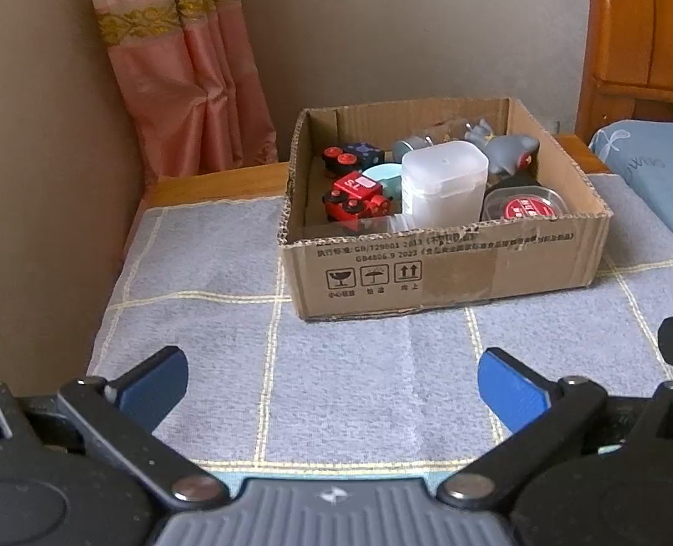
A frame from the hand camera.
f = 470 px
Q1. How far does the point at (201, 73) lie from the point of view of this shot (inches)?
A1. 26.5 in

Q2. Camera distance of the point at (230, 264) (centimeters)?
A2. 41.6 cm

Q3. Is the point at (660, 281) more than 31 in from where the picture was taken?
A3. no

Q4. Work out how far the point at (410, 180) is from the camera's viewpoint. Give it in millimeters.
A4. 339 mm

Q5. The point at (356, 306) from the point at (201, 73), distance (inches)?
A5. 20.6 in

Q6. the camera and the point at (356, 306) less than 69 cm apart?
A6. yes

